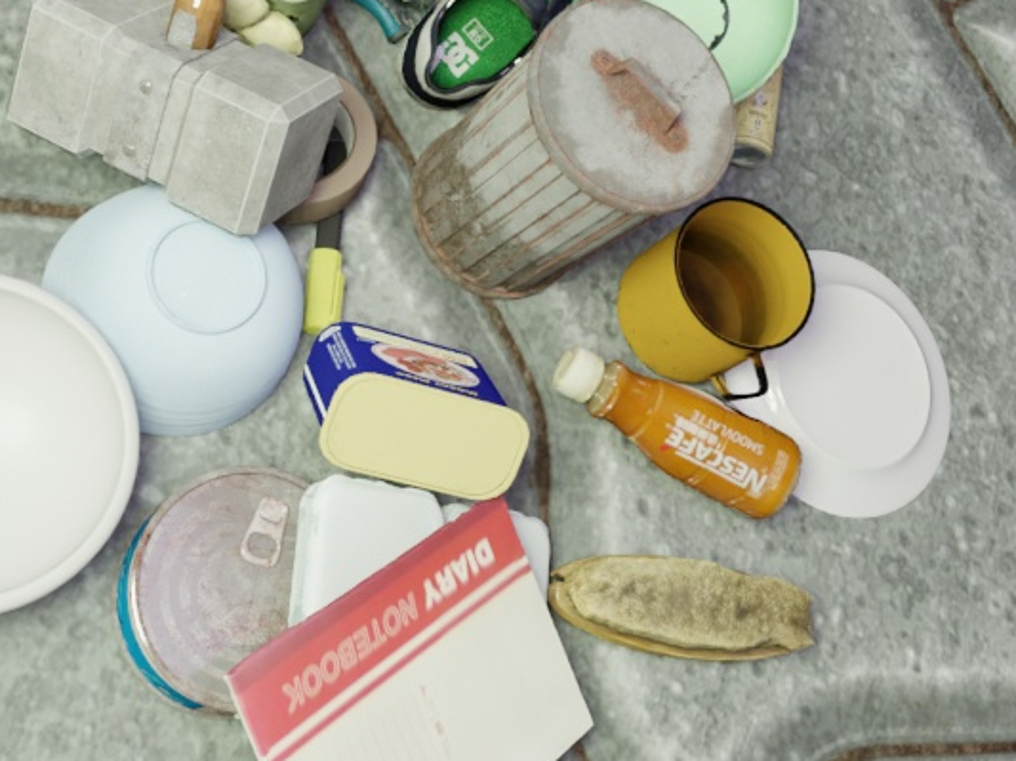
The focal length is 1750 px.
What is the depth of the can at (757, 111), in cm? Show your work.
Edges: (772, 72), (763, 163)
Real size ≈ 6.5 cm
Size in the image = sqrt((772 - 763)^2 + (163 - 72)^2) = 91 px
Depth = focal length * real size / size in the image = 1750 * 6.5 / 91 = 125.0 cm
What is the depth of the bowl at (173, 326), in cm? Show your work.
Edges: (110, 197), (256, 409)
Real size ≈ 14.4 cm
Size in the image = sqrt((256 - 110)^2 + (409 - 197)^2) = 257 px
Depth = focal length * real size / size in the image = 1750 * 14.4 / 257 = 98.1 cm
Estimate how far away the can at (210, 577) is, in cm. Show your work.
Edges: (219, 471), (221, 715)
Real size ≈ 13.3 cm
Size in the image = sqrt((221 - 219)^2 + (715 - 471)^2) = 244 px
Depth = focal length * real size / size in the image = 1750 * 13.3 / 244 = 95.4 cm
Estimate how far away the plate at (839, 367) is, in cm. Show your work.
Edges: (903, 291), (794, 499)
Real size ≈ 16.2 cm
Size in the image = sqrt((903 - 794)^2 + (499 - 291)^2) = 235 px
Depth = focal length * real size / size in the image = 1750 * 16.2 / 235 = 120.6 cm
